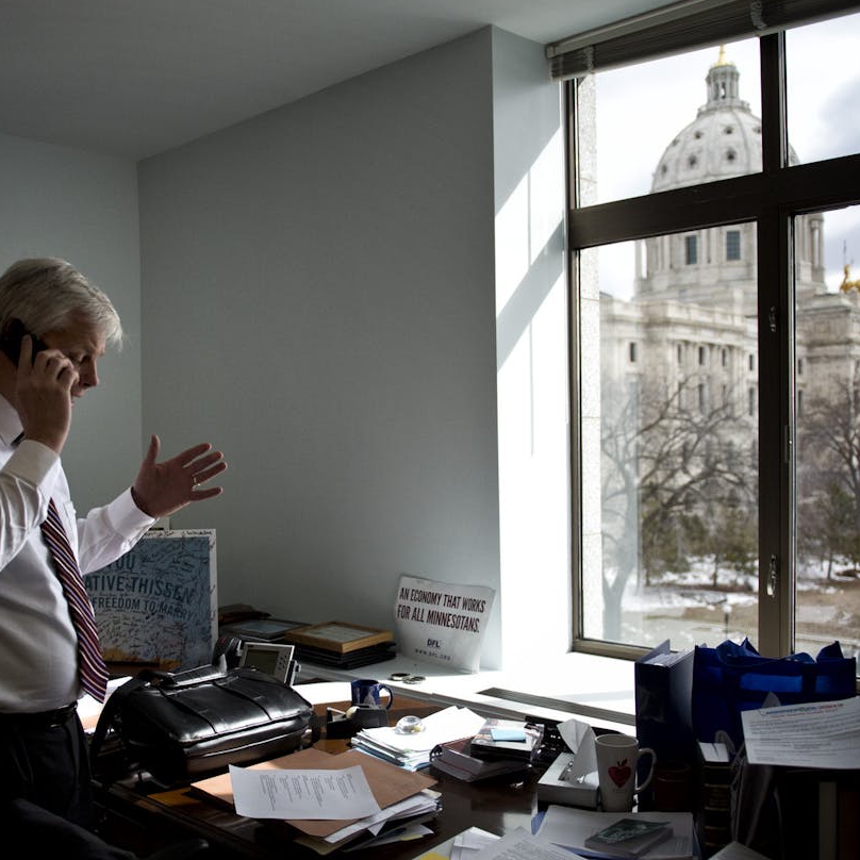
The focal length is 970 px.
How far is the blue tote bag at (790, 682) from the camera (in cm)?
191.1
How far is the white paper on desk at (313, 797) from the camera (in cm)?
186.2
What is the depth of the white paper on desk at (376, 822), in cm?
178.6
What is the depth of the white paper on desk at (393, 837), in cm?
176.3
